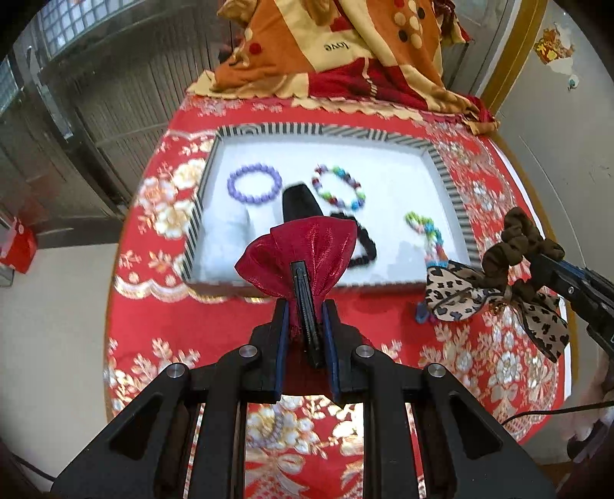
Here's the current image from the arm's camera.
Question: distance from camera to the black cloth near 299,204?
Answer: Maybe 22.5cm.

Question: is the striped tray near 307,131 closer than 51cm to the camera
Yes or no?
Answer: yes

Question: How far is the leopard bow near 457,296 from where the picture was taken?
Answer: The leopard bow near 457,296 sits about 14.3cm away.

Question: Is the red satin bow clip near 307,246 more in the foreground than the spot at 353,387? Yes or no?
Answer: no

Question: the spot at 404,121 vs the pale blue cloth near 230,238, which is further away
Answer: That's the spot at 404,121.

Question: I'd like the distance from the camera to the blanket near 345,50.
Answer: Estimated at 37.8cm.

